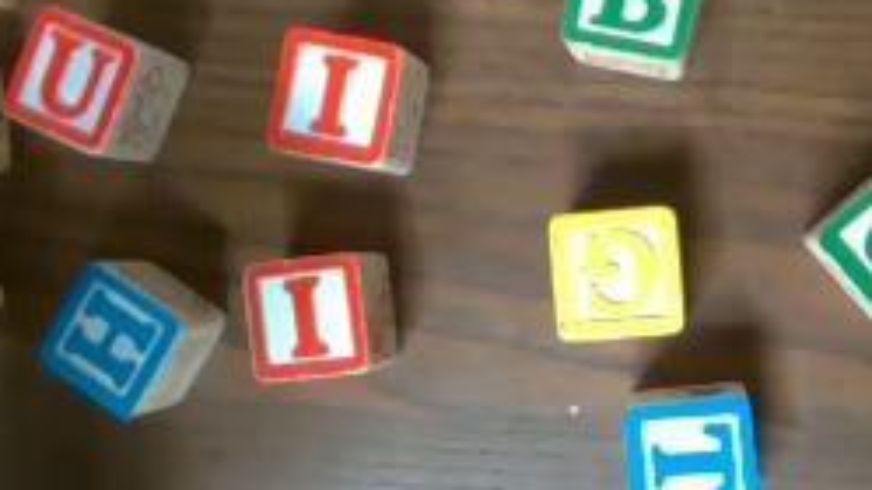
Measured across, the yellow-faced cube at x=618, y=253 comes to 30 millimeters.
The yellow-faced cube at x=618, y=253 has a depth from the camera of 269 millimeters.
